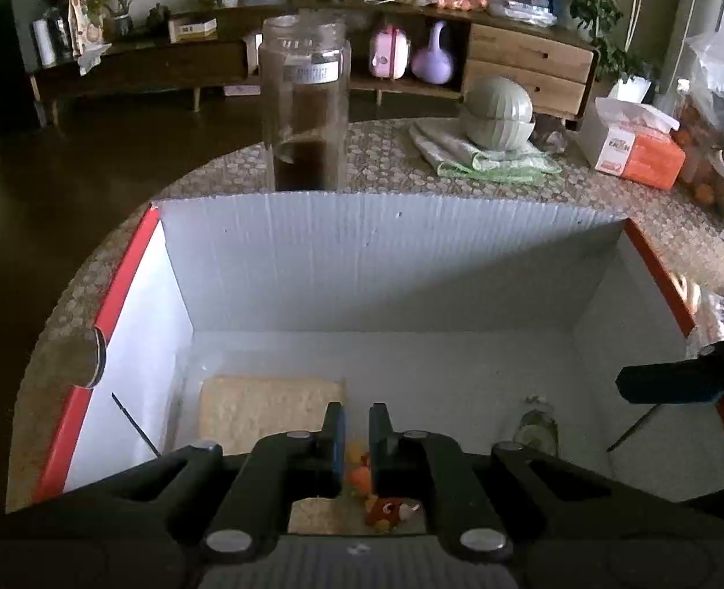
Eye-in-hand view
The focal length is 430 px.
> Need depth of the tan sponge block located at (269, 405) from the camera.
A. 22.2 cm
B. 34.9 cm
A
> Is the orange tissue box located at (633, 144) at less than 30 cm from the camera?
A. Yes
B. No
B
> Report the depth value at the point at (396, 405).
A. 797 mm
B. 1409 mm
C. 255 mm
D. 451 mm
C
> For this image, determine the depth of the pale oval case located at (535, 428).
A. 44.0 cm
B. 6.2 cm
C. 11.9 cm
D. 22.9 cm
D
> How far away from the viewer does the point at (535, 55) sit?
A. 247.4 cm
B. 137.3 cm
B
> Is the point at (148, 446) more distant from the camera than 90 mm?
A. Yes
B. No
A
